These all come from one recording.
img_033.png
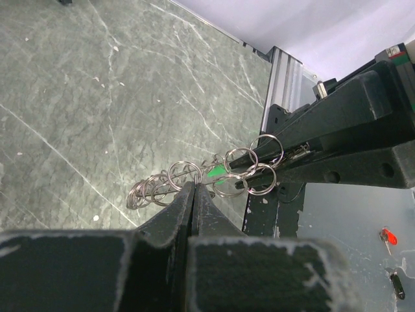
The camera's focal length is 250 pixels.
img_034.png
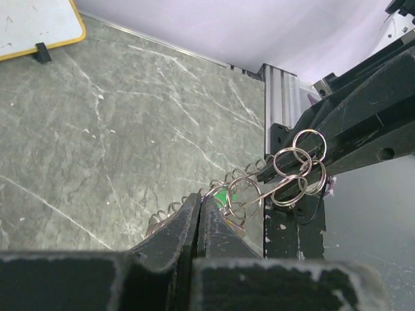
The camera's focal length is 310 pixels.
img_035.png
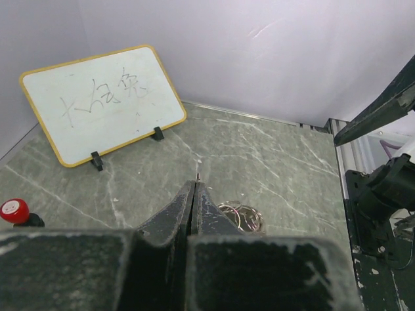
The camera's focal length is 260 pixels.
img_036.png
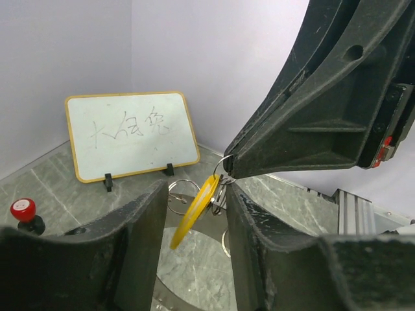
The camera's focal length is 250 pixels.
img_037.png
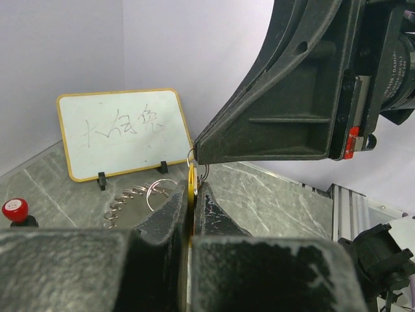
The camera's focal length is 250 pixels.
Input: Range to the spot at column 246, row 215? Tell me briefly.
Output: 59.0 centimetres from the camera.
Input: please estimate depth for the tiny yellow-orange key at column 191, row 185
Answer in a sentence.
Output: I'd estimate 13.2 centimetres.
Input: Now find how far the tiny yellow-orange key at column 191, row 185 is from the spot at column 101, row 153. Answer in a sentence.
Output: My estimate is 51.4 centimetres.
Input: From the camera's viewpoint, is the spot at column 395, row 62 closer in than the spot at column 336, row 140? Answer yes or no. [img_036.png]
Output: yes
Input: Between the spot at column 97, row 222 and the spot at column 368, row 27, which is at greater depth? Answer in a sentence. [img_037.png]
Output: The spot at column 97, row 222 is further.
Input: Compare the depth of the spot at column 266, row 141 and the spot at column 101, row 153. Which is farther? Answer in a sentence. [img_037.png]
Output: The farther one is the spot at column 101, row 153.
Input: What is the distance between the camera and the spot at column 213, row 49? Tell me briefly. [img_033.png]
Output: 56.3 centimetres, roughly.
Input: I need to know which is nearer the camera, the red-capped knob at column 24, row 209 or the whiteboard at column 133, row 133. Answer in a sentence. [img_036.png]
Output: I'd say the red-capped knob.
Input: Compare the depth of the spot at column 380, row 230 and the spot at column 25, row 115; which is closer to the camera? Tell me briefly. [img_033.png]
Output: The spot at column 25, row 115, I think.
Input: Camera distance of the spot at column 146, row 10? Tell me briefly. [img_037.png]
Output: Around 67.1 centimetres.
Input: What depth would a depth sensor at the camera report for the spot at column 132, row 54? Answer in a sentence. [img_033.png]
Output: Its depth is about 46.6 centimetres.
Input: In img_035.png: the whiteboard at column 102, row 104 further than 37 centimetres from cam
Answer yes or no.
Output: yes
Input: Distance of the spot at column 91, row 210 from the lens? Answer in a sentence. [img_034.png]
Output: It's 43.1 centimetres away.
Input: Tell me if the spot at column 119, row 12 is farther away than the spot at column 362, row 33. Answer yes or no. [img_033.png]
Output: no
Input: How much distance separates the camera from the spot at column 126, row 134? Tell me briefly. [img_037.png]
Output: 62.3 centimetres or so.
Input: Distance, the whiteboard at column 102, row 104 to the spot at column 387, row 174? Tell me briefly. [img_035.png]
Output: Around 56.2 centimetres.
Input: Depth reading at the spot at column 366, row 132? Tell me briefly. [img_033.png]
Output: Looks like 14.1 centimetres.
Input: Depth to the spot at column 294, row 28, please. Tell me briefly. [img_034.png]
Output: Estimated at 67.5 centimetres.
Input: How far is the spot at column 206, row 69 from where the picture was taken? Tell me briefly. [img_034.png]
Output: Somewhere near 67.8 centimetres.
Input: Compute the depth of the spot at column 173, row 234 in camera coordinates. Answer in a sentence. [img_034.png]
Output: It's about 9.4 centimetres away.
